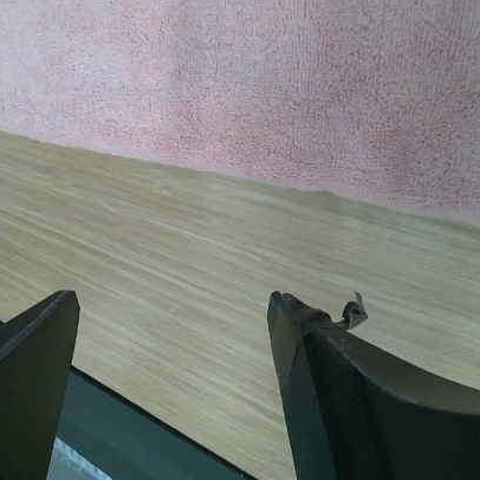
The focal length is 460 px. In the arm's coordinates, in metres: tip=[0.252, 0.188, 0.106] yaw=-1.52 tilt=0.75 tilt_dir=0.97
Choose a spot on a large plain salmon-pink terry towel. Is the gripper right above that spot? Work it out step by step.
Large plain salmon-pink terry towel: at (389, 83)
Going straight down, the gripper lands at: (293, 212)
Gap right in the picture ≈ 0.032 m
Gap up in the picture ≈ 0.060 m
Picture right, in the arm's axes = (cos(yaw), sin(yaw)) = (cos(-1.52), sin(-1.52)) = (0.051, -0.999)
Picture up, in the arm's axes = (-sin(yaw), cos(yaw)) = (0.999, 0.051)
Move = gap right · picture right + gap up · picture up = 0.032 · (0.051, -0.999) + 0.060 · (0.999, 0.051) = (0.062, -0.029) m
Goal = tip + move = (0.252, 0.188) + (0.062, -0.029) = (0.314, 0.159) m
Distance to move = √(0.062² + (-0.029)²) = 0.068 m
Lined up (within 0.02 m)? 0.068 ≥ 0.02, so no
